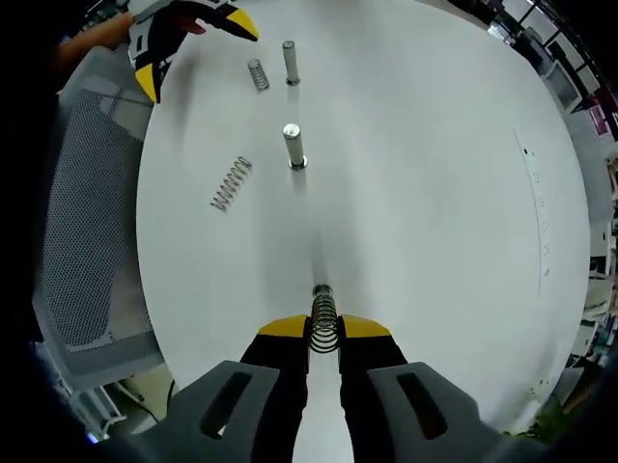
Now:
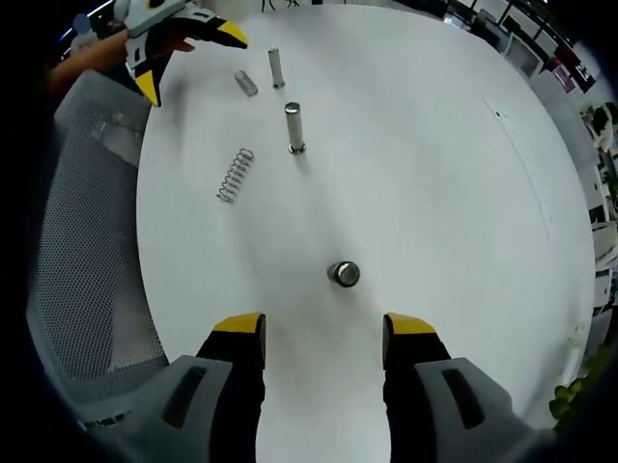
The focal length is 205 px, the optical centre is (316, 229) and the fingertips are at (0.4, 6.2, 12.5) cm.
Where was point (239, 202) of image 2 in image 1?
[232, 210]
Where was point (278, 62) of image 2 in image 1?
[293, 58]
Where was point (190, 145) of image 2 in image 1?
[193, 134]
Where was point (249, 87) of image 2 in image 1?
[261, 80]
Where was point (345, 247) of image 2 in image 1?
[332, 264]
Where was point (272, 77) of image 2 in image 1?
[286, 73]
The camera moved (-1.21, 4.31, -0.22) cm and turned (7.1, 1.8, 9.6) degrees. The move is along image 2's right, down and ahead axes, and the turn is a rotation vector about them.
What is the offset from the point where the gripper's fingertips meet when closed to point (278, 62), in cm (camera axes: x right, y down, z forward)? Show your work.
In image 1: (293, 58)
Lens distortion: too large to triangulate
Depth by eye ≈ 16.9 cm
Right of the camera ≈ -4.2 cm
Down from the camera ≈ -18.6 cm
Offset = (right, down, depth) - fingertips = (-4.2, -18.6, 16.9) - (0.4, 6.2, 12.5) = (-4.6, -24.8, 4.4) cm
Would the fingertips close on that exact spot? no
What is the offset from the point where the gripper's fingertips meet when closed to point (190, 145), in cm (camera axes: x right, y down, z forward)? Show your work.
In image 1: (193, 134)
Lens distortion: too large to triangulate
Depth by eye ≈ 18.9 cm
Right of the camera ≈ -14.5 cm
Down from the camera ≈ -9.7 cm
Offset = (right, down, depth) - fingertips = (-14.5, -9.7, 18.9) - (0.4, 6.2, 12.5) = (-14.9, -15.9, 6.4) cm
Would the fingertips close on that exact spot? no
